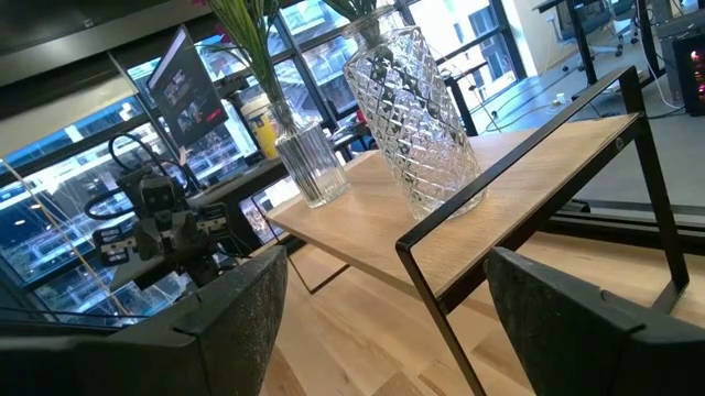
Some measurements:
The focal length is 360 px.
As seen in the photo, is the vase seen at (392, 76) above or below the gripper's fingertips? above
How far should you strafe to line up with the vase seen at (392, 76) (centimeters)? 1.1 right
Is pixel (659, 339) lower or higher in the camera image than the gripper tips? lower
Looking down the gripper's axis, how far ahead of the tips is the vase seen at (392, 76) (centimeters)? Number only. 13.9
